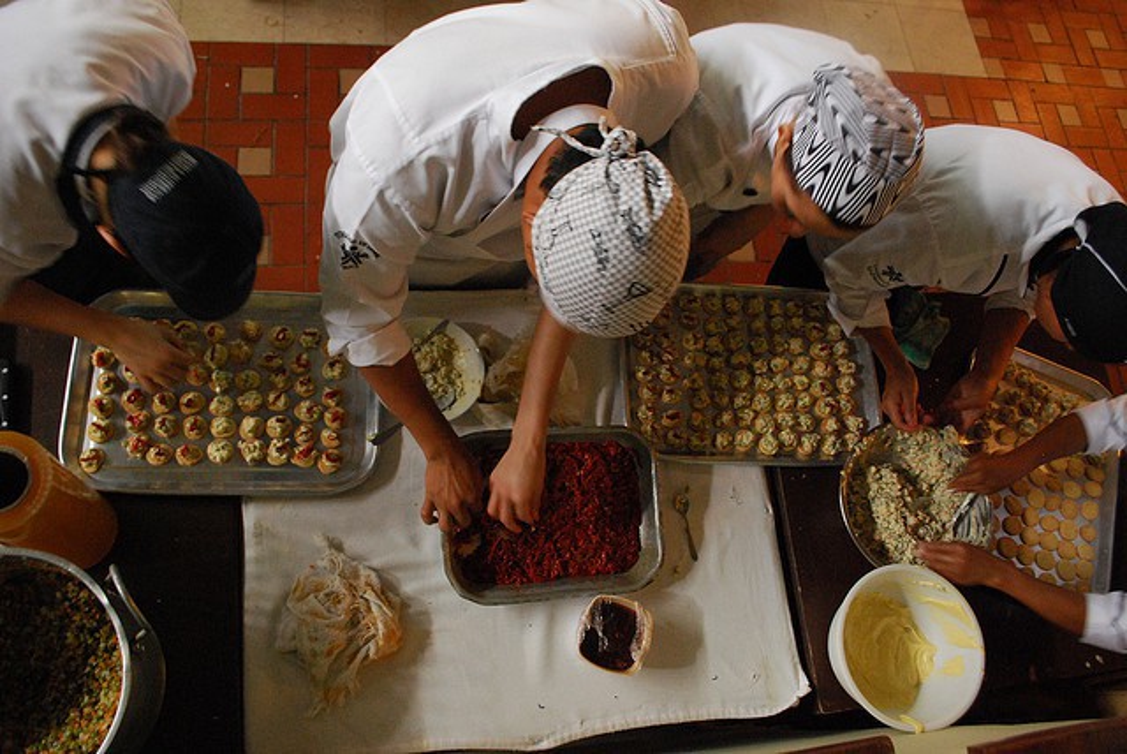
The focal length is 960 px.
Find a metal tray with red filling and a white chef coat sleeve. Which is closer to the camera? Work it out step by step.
Metal tray with red filling: pixel (567, 524), depth: about 178.1 cm
White chef coat sleeve: pixel (365, 266), depth: about 150.0 cm
Comparison: 150.0 < 178.1
Answer: white chef coat sleeve
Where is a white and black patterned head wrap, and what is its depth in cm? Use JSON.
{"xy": [610, 238], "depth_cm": 124.5}
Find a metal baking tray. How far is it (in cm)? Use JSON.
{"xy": [238, 467], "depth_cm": 173.4}
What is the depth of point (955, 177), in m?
1.794
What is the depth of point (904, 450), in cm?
197.8
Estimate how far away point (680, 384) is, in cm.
197.5
